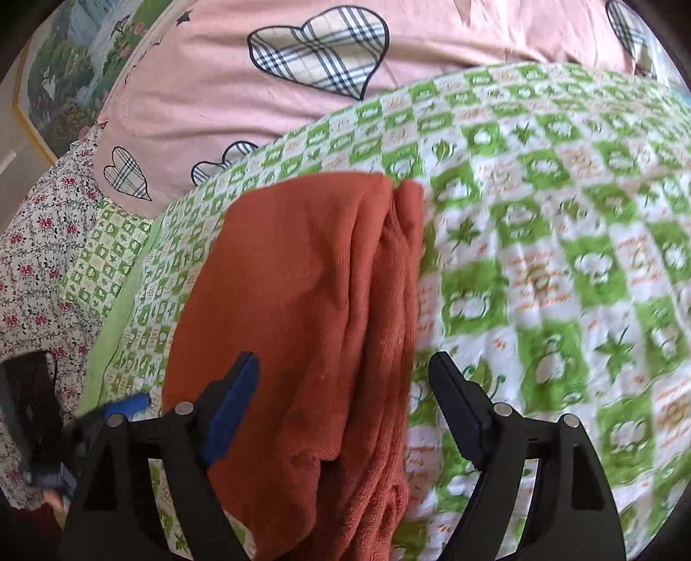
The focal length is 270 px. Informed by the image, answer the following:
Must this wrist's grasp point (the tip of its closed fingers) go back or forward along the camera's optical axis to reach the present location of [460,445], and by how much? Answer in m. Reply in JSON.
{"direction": "back", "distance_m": 0.058}

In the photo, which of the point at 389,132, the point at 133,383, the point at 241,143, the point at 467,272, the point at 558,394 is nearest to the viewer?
the point at 558,394

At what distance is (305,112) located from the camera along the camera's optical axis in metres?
0.351

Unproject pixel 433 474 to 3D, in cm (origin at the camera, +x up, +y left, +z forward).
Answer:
(-8.8, -4.3, 9.6)

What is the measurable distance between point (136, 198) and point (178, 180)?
21.5 centimetres

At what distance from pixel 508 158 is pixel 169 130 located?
20.86 inches

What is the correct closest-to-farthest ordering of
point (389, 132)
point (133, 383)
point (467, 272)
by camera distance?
point (467, 272) < point (389, 132) < point (133, 383)

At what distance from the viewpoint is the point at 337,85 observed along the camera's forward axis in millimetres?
308

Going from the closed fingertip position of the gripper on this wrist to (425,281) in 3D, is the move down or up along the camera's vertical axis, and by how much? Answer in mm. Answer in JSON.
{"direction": "up", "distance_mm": 39}

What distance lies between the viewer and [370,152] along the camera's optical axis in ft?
0.817

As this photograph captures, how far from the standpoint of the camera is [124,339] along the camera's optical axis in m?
0.404

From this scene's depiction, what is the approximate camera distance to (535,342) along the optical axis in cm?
10.4

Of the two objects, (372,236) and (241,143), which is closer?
(372,236)

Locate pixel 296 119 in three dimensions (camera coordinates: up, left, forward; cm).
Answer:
(26.6, 7.4, 36.2)

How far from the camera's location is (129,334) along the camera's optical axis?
0.397 meters

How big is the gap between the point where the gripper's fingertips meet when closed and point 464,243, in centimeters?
10.3

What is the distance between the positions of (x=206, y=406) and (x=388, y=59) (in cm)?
41.3

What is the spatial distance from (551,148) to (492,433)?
213 millimetres

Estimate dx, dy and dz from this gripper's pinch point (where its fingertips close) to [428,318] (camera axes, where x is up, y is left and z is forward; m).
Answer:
(0.018, -0.048, 0.018)

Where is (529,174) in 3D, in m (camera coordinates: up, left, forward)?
(0.081, -0.137, 0.147)

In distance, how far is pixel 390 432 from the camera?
0.345 feet

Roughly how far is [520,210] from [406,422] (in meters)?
0.146

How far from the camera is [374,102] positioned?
0.302 metres

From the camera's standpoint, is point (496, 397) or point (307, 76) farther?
point (307, 76)

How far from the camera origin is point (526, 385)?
0.318 feet

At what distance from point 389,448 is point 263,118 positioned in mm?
457

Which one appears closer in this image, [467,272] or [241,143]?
[467,272]
